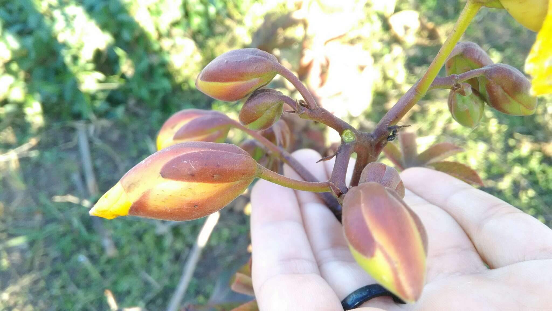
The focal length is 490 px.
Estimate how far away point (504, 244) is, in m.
0.18
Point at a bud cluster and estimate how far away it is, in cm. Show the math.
Location: (486, 86)
Edges: (445, 66), (534, 110)
Span in the image = √((534 - 445)² + (110 - 66)²) = 99 px
Physical span ≈ 3.3 cm
Distance from the camera = focal length × physical span / span in the image = 490 × 3.3 / 99 = 16.3 cm
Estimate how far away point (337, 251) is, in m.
0.21
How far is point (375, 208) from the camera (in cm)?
12.7
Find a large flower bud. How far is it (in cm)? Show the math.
Location: (181, 183)
Edges: (90, 211), (255, 163)
Span in the image = √((255 - 90)² + (211 - 163)²) = 172 px
Physical span ≈ 4.9 cm
Distance from the camera = focal length × physical span / span in the image = 490 × 4.9 / 172 = 14.0 cm
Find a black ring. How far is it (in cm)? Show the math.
Location: (366, 296)
Edges: (341, 301), (390, 291)
Span in the image = √((390 - 341)² + (301 - 291)²) = 50 px
Physical span ≈ 1.8 cm
Distance from the camera = focal length × physical span / span in the image = 490 × 1.8 / 50 = 17.6 cm
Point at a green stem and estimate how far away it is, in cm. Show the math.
Location: (291, 181)
Edges: (257, 172), (330, 191)
Span in the image = √((330 - 257)² + (191 - 172)²) = 75 px
Physical span ≈ 2.3 cm
Distance from the camera = focal length × physical span / span in the image = 490 × 2.3 / 75 = 15.0 cm
